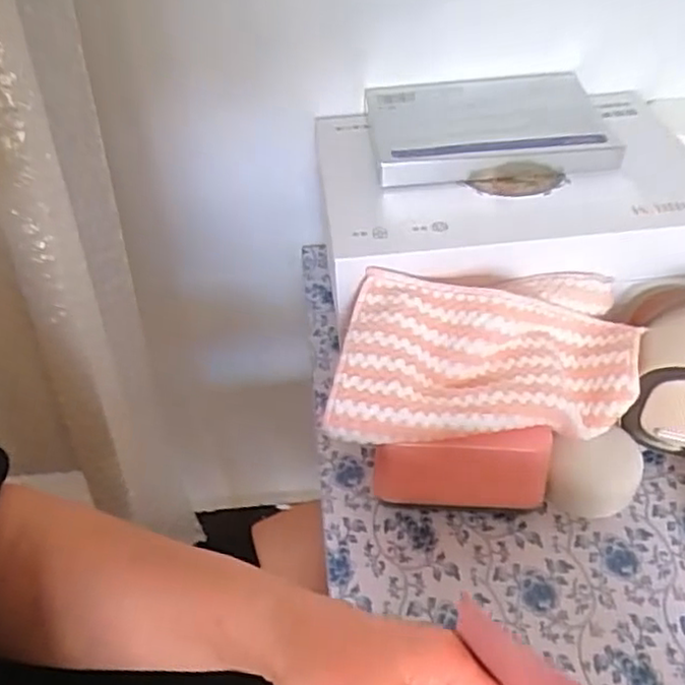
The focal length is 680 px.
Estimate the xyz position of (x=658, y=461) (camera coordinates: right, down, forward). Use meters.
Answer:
(0.231, 0.088, 0.497)

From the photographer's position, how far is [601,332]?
480 mm

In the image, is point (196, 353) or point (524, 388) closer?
point (524, 388)

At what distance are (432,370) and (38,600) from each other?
0.259 meters

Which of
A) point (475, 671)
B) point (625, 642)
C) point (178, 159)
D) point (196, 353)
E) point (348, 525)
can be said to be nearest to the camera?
point (475, 671)

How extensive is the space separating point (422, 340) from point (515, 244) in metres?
0.097

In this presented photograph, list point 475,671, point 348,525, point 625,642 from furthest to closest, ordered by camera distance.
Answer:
point 348,525, point 625,642, point 475,671

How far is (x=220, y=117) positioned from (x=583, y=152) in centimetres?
30.5

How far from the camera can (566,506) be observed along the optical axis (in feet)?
1.522

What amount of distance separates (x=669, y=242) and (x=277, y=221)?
36.2 centimetres

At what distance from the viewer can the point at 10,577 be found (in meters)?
0.310

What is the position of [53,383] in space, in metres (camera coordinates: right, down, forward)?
(-0.189, 0.027, 0.444)

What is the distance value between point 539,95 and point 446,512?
0.351 metres

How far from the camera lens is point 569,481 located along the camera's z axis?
1.484 ft

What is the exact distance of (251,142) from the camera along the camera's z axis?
1.989 ft

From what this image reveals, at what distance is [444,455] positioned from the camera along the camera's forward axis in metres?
0.426

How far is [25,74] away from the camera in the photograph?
36.6 centimetres

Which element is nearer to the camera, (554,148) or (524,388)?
(524,388)

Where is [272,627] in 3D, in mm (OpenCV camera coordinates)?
(-29, 118, 281)

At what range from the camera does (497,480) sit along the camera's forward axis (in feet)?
1.416

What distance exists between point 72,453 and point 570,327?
14.33 inches

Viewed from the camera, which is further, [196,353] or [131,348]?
[196,353]

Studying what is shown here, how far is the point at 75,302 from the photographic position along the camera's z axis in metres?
0.425
